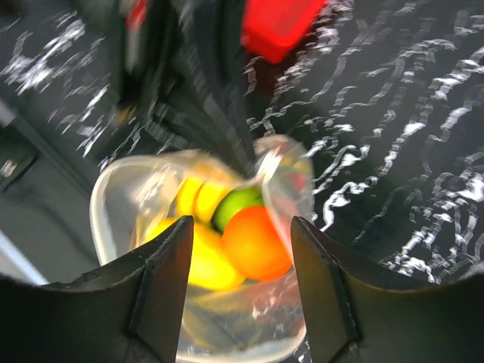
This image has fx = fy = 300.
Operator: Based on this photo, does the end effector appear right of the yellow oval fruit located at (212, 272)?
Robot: yes
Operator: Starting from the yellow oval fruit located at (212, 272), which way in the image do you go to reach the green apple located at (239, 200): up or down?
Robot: up
